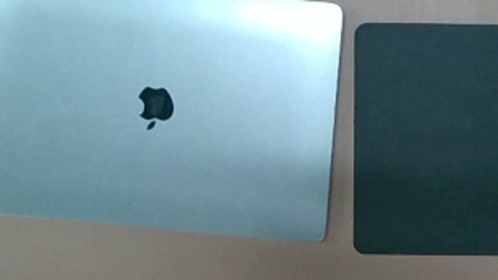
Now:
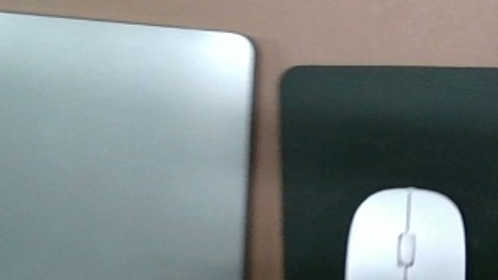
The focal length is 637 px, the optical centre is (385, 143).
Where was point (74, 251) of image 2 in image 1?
[230, 134]
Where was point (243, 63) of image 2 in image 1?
[338, 21]
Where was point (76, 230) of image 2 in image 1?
[232, 121]
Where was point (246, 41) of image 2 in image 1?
[339, 8]
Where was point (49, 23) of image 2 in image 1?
out of view
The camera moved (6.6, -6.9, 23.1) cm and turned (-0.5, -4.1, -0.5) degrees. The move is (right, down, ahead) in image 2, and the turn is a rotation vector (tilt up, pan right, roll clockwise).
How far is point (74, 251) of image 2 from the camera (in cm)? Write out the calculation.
Match in image 1: (230, 134)
Lens distortion: small
Without the rotation = (230, 134) rotated by (0.5, 4.1, 0.5) degrees = (278, 127)
Parallax in x = 278 - 74 = 204 px
Pixels from centre = 278 - 385 = -107 px
Depth = (focal length * move right - pixels from centre * move ahead) / parallax = (637 * 6.6 - (-107) * 23.1) / 204 = (4204.2 - (-2471.7)) / 204 = 6675.9 / 204 = 32.7 cm
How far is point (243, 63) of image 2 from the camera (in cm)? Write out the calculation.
Match in image 1: (338, 21)
Lens distortion: small
Without the rotation = (338, 21) rotated by (0.5, 4.1, 0.5) degrees = (385, 15)
Parallax in x = 385 - 243 = 142 px
Pixels from centre = 385 - 385 = 0 px
Depth = (focal length * move right - pixels from centre * move ahead) / parallax = (637 * 6.6 - 0 * 23.1) / 142 = (4204.2 - 0) / 142 = 4204.2 / 142 = 29.6 cm
